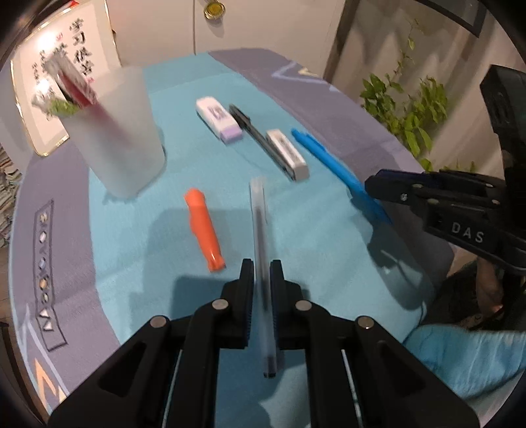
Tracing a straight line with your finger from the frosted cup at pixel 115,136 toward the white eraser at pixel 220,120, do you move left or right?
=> Right.
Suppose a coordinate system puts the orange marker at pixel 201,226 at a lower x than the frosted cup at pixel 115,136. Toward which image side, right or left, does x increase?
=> Left.
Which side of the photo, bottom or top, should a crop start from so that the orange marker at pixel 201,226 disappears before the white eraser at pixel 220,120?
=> Bottom.
